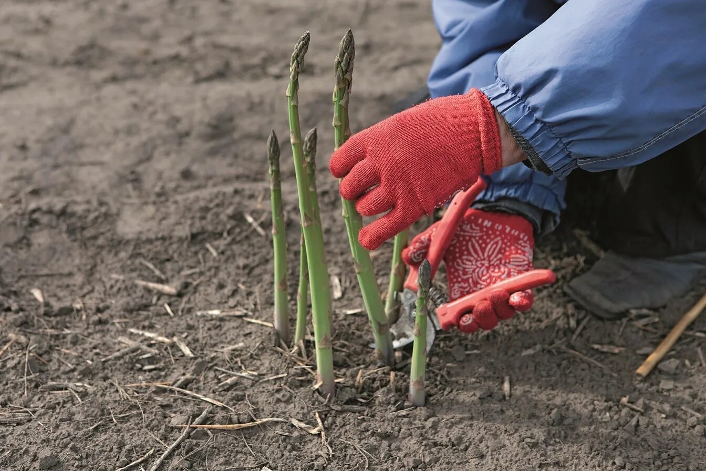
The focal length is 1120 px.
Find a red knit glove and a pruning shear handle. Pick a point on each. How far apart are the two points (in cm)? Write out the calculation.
Red knit glove: at (416, 162), depth: about 81.8 cm
Pruning shear handle: at (471, 299), depth: about 88.8 cm
Gap in the image plane: about 11.5 cm
Depth gap = 88.8 - 81.8 = 7.0 cm
Total distance = sqrt(gap in the image plane^2 + depth gap^2) = sqrt(11.5^2 + 7.0^2) = 13.5 cm
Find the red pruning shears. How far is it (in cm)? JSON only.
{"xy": [438, 297], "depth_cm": 92.5}
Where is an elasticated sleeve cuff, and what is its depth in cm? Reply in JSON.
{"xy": [531, 133], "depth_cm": 82.3}
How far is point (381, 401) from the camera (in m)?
0.882
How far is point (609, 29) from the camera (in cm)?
78.4
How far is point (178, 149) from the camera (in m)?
1.194
